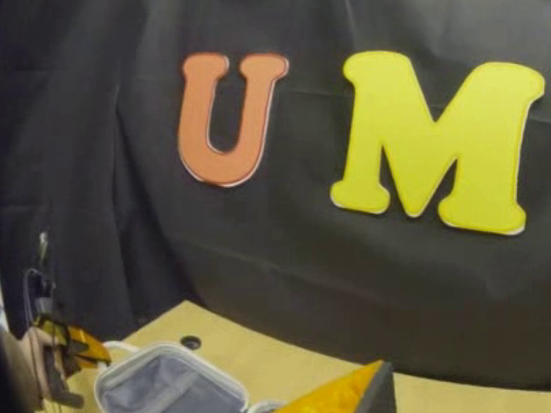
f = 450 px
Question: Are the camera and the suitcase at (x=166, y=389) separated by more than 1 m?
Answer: no

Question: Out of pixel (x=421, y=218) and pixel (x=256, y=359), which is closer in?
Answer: In the comparison between pixel (x=421, y=218) and pixel (x=256, y=359), the closer to the camera is pixel (x=421, y=218).

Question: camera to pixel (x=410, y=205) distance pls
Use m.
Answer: The depth of pixel (x=410, y=205) is 0.682 m.

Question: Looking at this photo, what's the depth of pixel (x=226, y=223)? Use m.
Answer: From where the picture was taken, pixel (x=226, y=223) is about 0.942 m away.

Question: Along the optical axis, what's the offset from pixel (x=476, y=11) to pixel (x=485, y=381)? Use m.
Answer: Along the optical axis, pixel (x=485, y=381) is offset behind pixel (x=476, y=11) by 0.116 m.

